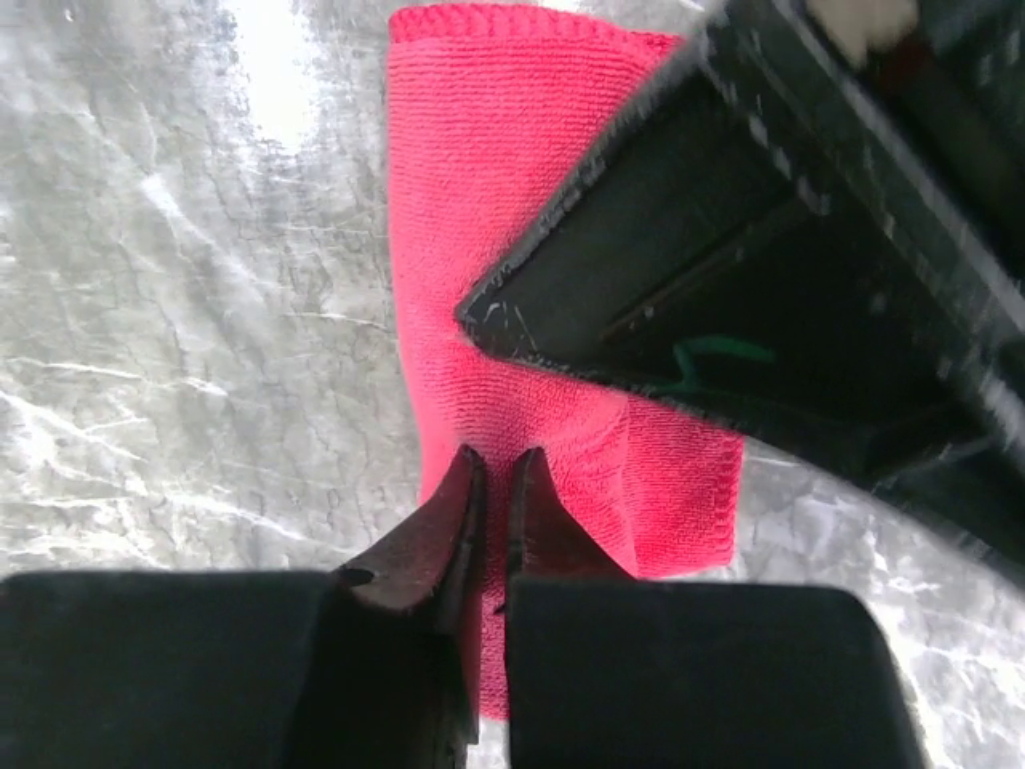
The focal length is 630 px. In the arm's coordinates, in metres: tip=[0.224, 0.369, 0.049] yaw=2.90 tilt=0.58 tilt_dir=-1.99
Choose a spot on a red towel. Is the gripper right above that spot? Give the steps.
Red towel: pixel (503, 92)
Where the gripper would land: (494, 405)
Error right in the image ≈ 0.001 m
Error up in the image ≈ 0.080 m
Image right, in the arm's axes = (cos(yaw), sin(yaw)) = (cos(2.90), sin(2.90)) = (-0.971, 0.239)
Image up, in the arm's axes = (-sin(yaw), cos(yaw)) = (-0.239, -0.971)
Move = error right × image right + error up × image up = 0.001 × (-0.971, 0.239) + 0.080 × (-0.239, -0.971) = (-0.020, -0.077) m
Goal = tip + move = (0.224, 0.369) + (-0.020, -0.077) = (0.204, 0.292) m
Length of the move = √((-0.020)² + (-0.077)²) = 0.080 m
Lined up (within 0.02 m)? 0.080 ≥ 0.02, so no
